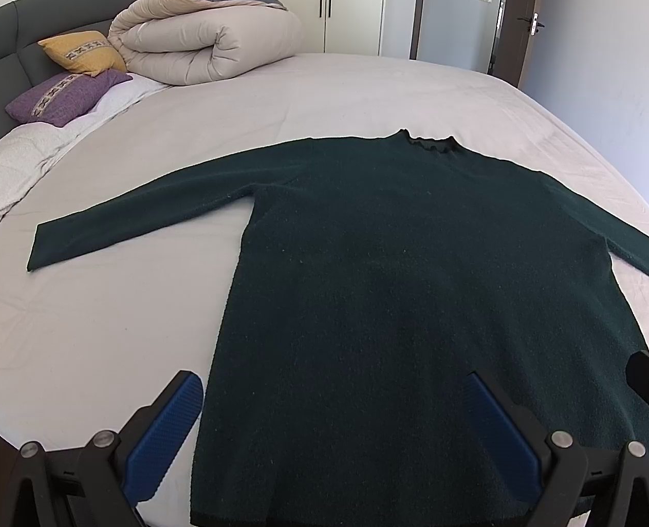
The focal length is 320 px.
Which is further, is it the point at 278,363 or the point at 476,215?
the point at 476,215

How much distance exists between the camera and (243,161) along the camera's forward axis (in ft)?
1.40

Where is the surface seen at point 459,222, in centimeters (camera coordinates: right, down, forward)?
(15.4, -4.8, 33.5)

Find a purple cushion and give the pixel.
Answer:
(64,96)

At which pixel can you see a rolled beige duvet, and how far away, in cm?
[208, 42], 81.7 cm

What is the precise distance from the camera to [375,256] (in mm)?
293

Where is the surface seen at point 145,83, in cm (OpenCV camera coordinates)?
(-66.4, -67.4, 88.9)

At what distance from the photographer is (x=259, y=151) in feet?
1.47

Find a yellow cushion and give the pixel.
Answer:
[79, 50]

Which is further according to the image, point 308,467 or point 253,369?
point 253,369

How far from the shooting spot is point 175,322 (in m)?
0.24

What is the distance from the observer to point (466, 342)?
0.750ft

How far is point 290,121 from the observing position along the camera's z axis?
54.3cm

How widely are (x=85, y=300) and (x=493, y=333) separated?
384 mm

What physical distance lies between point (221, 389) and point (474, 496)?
18.6cm

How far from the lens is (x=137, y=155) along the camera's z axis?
0.48m

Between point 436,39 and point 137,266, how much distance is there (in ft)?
10.92

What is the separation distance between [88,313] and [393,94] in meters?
0.78

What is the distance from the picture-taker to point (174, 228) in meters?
0.32

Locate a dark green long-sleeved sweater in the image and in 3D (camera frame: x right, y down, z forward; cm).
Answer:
[408, 294], at (7.2, 2.6, 26.3)

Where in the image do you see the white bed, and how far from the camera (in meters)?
[74, 335], 0.219 meters

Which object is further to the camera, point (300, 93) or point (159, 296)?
point (300, 93)
